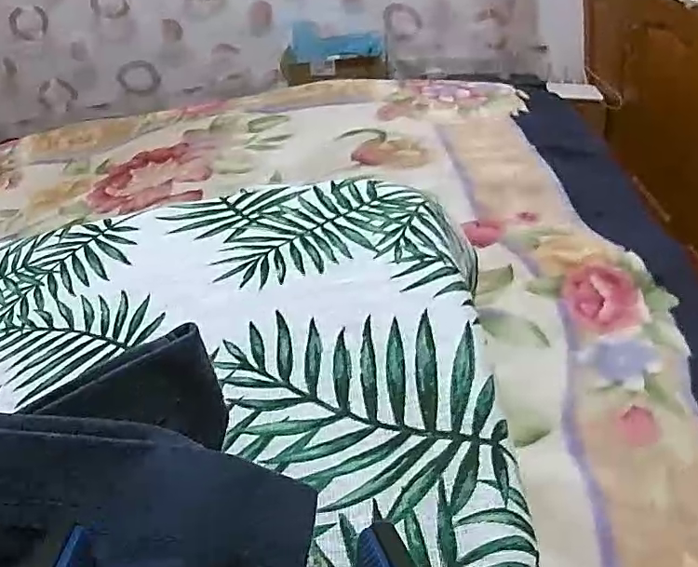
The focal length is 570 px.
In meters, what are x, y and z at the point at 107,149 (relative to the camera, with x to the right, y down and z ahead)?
(-0.521, -0.317, 1.227)

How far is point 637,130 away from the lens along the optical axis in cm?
170.6

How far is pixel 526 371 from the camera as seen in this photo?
1.981 ft

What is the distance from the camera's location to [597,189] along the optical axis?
94.7 cm

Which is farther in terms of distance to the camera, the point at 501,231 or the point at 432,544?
the point at 501,231

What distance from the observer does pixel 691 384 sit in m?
0.581

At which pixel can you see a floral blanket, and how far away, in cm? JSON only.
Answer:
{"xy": [591, 303], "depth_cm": 68.8}

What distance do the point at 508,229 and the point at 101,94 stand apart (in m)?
1.731

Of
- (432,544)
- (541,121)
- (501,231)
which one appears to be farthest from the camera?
(541,121)

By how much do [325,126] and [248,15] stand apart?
0.946 m

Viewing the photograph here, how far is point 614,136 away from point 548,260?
1.403m

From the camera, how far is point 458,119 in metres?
1.181

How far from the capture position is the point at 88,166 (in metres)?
1.166

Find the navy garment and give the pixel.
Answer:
(5,555)

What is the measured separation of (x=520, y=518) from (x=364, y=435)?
0.202 ft

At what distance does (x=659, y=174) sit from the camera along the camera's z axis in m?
1.618

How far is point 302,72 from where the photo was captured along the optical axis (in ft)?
5.942

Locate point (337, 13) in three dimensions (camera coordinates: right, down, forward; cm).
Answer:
(0.0, -92.5, 187.5)

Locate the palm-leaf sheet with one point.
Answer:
(358, 350)

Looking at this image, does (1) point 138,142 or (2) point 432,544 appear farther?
(1) point 138,142
